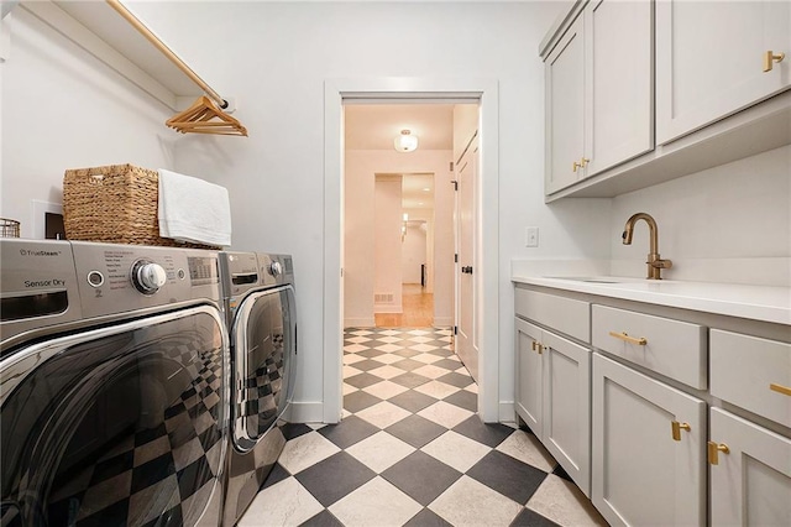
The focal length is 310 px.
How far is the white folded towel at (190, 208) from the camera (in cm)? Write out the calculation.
Opposite edges: (193, 176), (193, 244)
True size ≈ 27.0 cm
Apparent size = 244 − 176 = 68 px
Depth = focal length × true size ÷ apparent size = 310 × 27.0 ÷ 68 = 123.1 cm
